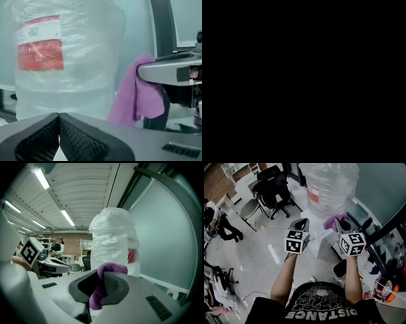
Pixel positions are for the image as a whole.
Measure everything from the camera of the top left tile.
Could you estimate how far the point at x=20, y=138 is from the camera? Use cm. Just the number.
6.1
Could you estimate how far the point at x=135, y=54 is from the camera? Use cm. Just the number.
79.0
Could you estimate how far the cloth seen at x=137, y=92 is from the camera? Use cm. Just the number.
18.9
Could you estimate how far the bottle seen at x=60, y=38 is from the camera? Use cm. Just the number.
17.1
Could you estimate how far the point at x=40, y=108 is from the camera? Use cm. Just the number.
20.2
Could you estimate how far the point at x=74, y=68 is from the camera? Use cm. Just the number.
19.2
